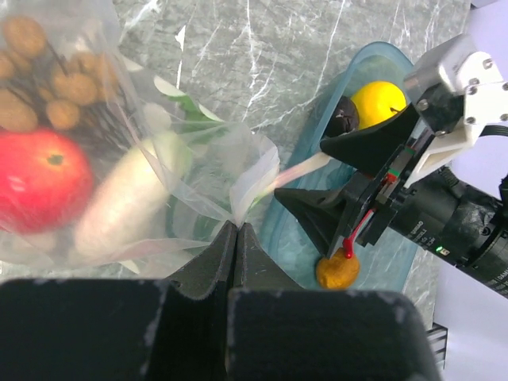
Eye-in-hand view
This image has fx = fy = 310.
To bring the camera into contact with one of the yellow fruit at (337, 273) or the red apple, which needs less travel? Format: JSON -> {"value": "the red apple"}
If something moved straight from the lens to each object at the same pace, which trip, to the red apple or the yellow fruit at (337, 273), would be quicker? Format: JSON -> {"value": "the red apple"}
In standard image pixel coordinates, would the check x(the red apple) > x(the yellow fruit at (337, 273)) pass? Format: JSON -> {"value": "no"}
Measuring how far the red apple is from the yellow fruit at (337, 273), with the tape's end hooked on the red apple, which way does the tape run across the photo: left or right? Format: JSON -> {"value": "right"}
